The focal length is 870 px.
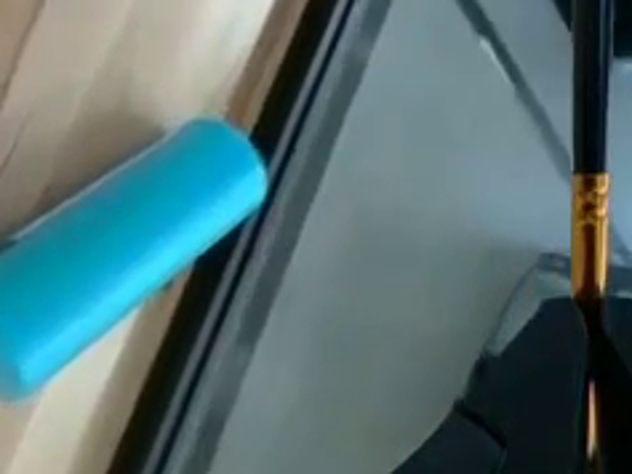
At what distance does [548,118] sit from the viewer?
284.4 cm

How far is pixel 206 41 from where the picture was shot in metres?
0.430

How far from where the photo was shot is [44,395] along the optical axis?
39.9 centimetres

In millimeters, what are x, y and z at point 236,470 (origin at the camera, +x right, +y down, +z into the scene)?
(-151, 477, 1895)

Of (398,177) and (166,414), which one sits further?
(398,177)

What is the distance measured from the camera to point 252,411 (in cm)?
189.8

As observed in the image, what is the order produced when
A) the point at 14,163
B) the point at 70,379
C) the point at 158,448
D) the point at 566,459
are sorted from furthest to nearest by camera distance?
1. the point at 158,448
2. the point at 70,379
3. the point at 14,163
4. the point at 566,459

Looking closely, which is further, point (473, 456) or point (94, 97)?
point (94, 97)

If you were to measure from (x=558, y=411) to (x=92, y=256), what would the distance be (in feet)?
0.969

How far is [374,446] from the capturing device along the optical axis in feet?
7.623

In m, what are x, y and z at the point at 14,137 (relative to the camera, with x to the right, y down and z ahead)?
(-0.111, -0.039, 0.364)

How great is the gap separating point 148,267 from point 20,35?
9.9cm

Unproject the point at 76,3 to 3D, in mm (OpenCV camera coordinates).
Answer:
(-92, -93, 372)

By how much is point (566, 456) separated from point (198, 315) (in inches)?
15.31

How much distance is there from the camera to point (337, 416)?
215.9 centimetres

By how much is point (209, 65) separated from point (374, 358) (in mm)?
1863

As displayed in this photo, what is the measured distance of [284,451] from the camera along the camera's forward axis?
2020mm

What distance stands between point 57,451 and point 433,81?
1922mm

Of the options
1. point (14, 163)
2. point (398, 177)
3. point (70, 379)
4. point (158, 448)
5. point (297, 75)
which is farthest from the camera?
point (398, 177)

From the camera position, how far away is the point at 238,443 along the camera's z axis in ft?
6.189

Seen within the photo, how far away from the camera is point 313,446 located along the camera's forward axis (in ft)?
6.891

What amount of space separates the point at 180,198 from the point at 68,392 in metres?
0.101
